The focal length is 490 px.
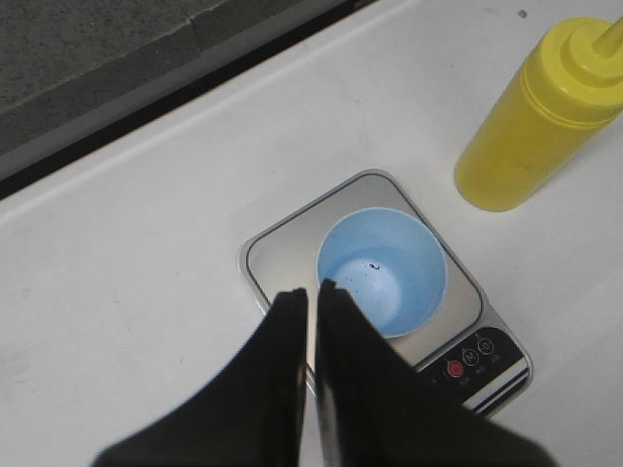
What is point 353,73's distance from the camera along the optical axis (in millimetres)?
465

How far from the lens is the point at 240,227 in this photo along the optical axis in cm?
41.3

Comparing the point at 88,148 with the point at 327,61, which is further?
the point at 327,61

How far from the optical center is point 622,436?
14.45 inches

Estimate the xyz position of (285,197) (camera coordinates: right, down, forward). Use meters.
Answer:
(-0.022, -0.031, 0.422)

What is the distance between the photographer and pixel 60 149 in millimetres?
426

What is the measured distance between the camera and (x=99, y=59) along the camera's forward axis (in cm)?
35.1

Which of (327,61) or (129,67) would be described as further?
(327,61)

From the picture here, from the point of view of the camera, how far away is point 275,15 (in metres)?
0.425

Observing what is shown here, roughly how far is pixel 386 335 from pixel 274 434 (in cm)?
25.1

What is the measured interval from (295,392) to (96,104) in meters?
0.360

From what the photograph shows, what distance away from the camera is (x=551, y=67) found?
271 millimetres

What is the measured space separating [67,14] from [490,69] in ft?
1.209

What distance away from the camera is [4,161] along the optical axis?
1.292ft

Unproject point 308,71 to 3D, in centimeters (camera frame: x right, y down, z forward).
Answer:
(-0.2, -15.5, 46.4)

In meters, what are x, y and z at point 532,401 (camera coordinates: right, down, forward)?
(0.163, 0.124, 0.375)

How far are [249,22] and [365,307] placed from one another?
24.8 cm

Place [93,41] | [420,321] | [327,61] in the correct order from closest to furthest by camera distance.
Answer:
[420,321]
[93,41]
[327,61]

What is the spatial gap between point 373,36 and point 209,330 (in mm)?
316

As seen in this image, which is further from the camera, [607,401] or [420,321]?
[607,401]

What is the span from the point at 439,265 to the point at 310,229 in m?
0.117

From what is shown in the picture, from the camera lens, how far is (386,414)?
0.217 ft

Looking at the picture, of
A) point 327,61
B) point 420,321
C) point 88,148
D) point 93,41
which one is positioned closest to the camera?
point 420,321
